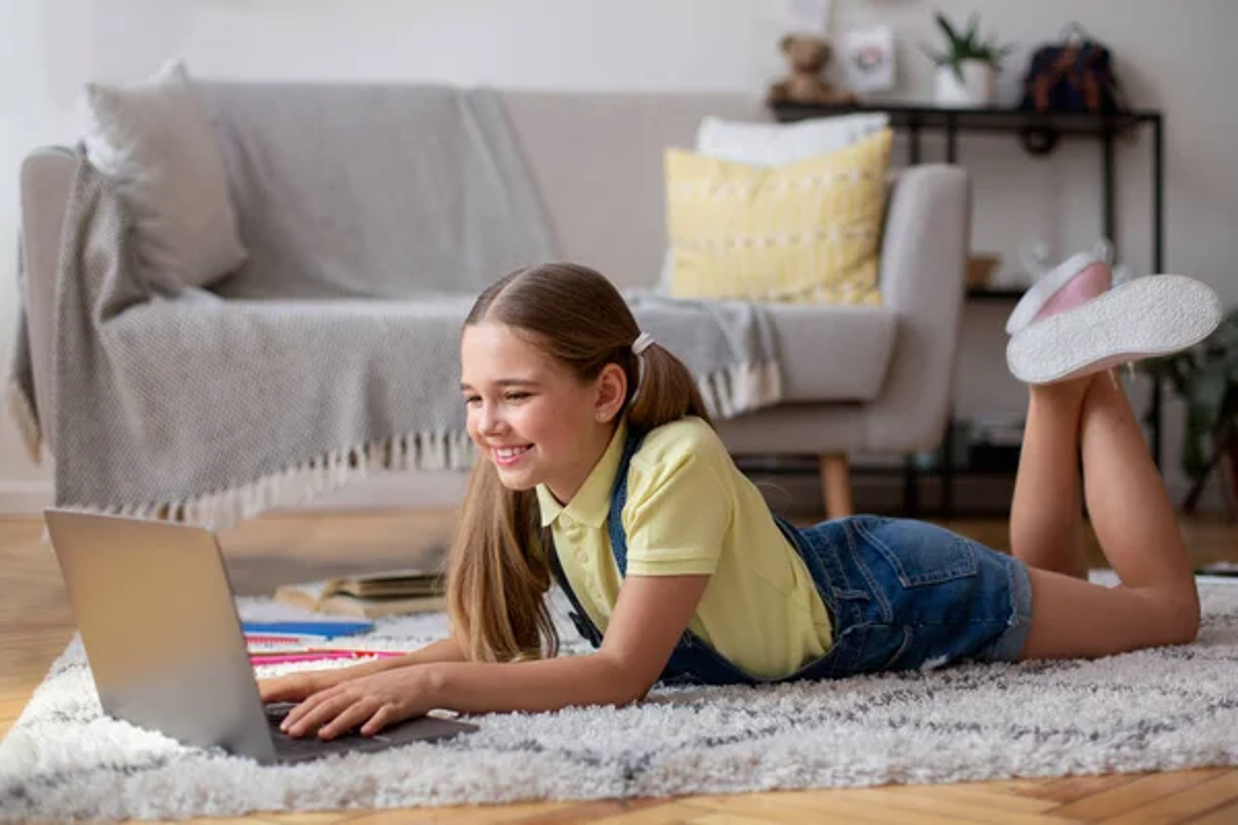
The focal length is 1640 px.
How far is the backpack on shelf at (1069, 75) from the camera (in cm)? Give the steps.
Edges: (1022, 83), (1117, 83)
True span ~ 23.6 cm
Span in pixels = 1117 - 1022 = 95 px
Distance from the camera = focal length * true span / span in pixels = 1640 * 23.6 / 95 = 407.4 cm
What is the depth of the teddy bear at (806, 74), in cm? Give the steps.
Edges: (767, 98), (855, 98)
True span ~ 21.3 cm
Span in pixels = 855 - 767 = 88 px
Distance from the camera = focal length * true span / span in pixels = 1640 * 21.3 / 88 = 397.0 cm
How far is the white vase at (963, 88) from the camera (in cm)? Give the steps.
Edges: (933, 84), (995, 84)
True span ~ 15.4 cm
Span in pixels = 995 - 933 = 62 px
Distance from the camera = focal length * true span / span in pixels = 1640 * 15.4 / 62 = 407.4 cm
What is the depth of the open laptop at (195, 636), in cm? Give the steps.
Edges: (48, 509), (379, 750)
True span ~ 29.7 cm
Span in pixels = sqrt((379 - 48)**2 + (750 - 509)**2) = 409 px
Distance from the camera = focal length * true span / span in pixels = 1640 * 29.7 / 409 = 119.1 cm
